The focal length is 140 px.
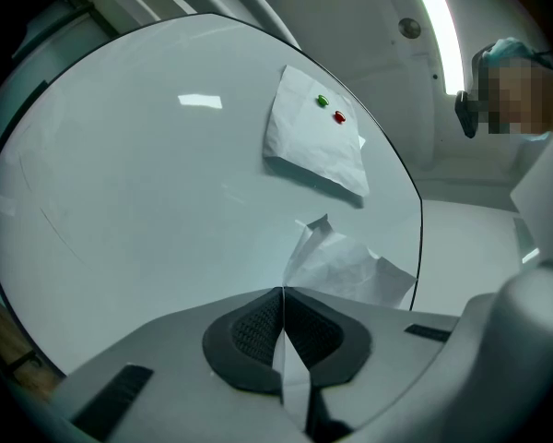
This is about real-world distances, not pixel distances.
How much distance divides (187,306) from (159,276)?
0.038 metres

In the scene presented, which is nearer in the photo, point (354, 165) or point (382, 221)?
point (354, 165)

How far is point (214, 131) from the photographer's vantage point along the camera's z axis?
5.51 inches

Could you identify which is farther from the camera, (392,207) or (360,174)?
(392,207)

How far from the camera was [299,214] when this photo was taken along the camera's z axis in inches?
6.75

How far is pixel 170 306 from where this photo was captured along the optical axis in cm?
10.1

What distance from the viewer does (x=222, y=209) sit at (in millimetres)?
135

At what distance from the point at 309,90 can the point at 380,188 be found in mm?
272

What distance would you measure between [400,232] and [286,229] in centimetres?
35.8

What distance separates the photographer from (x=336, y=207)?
20.1 cm

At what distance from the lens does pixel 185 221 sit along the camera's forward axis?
0.119 meters

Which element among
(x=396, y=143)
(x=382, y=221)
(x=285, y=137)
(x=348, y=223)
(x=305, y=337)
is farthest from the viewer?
(x=396, y=143)

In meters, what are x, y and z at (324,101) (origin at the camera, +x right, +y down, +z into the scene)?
(0.100, -0.254, 0.228)

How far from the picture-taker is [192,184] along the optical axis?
0.125 meters

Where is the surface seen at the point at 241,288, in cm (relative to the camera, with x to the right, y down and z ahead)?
(-3.6, 6.8, 13.1)

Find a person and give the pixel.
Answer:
(524,86)

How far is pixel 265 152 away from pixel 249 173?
37 millimetres

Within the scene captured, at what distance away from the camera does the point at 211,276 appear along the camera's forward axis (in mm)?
122
